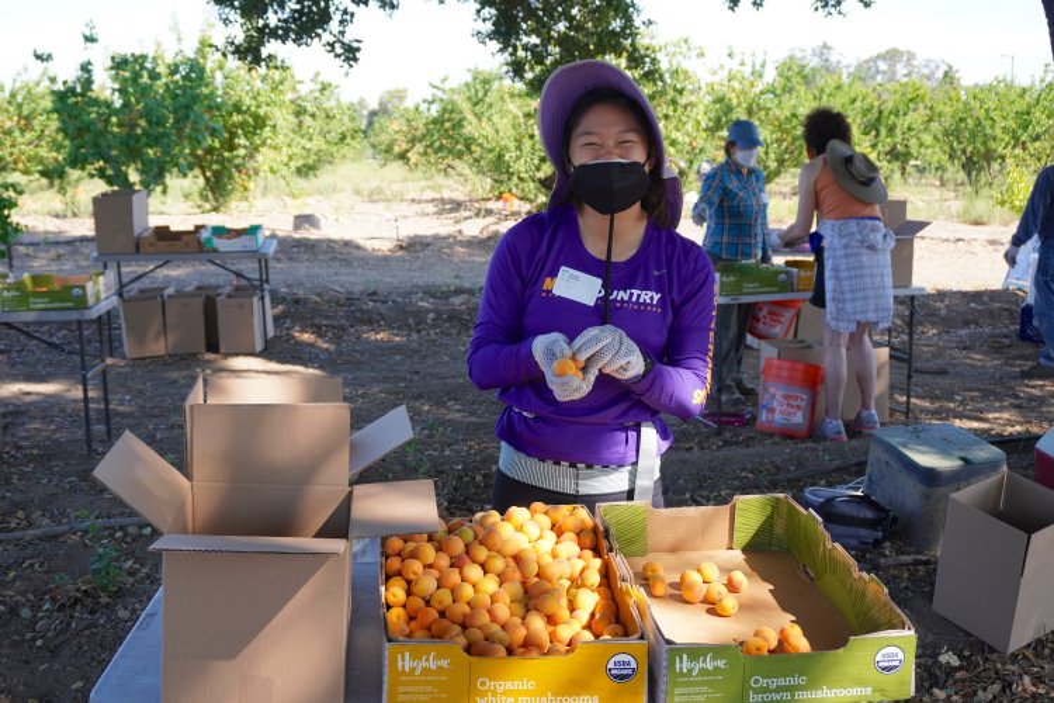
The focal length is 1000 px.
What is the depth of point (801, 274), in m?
6.738
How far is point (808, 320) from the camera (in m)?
8.133
